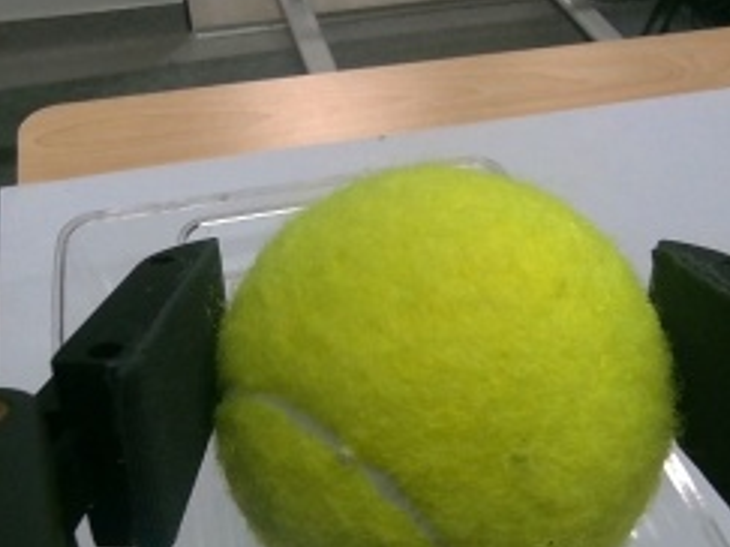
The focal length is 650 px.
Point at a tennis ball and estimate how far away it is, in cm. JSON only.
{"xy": [443, 410], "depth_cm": 8.1}
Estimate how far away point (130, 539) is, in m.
0.08
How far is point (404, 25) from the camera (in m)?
1.77
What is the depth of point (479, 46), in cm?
174.6
